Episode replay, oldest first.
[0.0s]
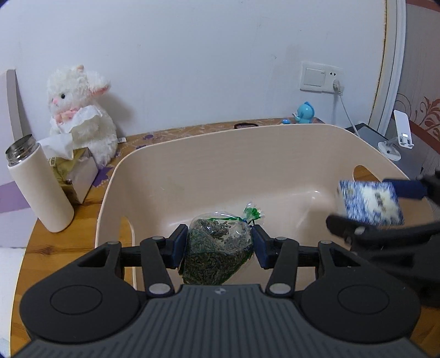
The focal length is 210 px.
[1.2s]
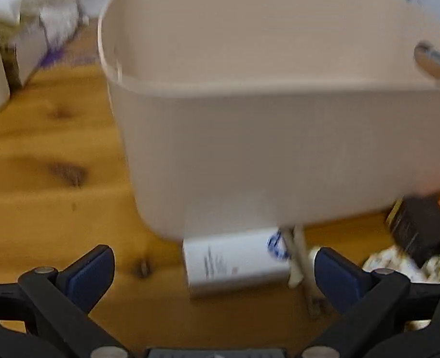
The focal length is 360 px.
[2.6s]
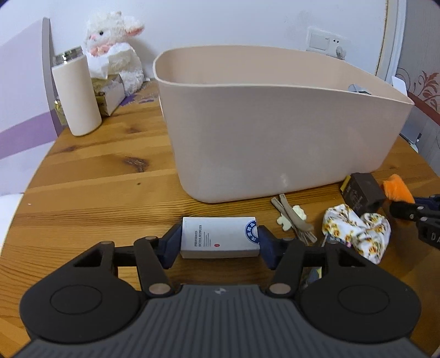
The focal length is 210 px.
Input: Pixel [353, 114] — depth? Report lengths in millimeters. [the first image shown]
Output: 632
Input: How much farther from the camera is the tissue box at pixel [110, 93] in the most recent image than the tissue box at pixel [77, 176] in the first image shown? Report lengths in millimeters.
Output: 45
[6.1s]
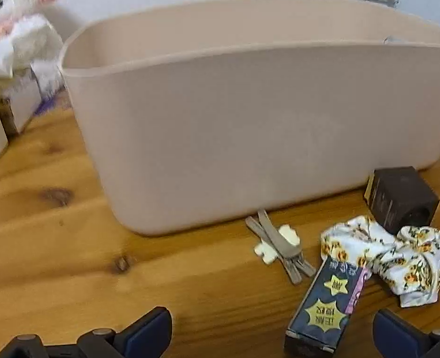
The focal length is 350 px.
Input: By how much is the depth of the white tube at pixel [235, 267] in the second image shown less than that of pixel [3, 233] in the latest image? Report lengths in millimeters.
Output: 48
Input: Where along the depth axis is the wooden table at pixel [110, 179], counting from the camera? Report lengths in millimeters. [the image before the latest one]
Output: 223
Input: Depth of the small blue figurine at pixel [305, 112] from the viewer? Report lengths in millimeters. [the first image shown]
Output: 491
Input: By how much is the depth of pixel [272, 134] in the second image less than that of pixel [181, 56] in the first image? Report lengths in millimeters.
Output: 247
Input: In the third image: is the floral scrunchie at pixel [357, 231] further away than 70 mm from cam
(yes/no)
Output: Yes
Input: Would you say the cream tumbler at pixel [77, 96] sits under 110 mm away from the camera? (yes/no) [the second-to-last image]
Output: No
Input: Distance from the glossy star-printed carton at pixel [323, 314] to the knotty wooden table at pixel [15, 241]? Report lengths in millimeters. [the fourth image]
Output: 231
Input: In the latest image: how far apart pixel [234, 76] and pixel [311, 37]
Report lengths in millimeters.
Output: 248
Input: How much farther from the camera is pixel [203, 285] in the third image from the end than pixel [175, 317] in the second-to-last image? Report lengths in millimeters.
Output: 150
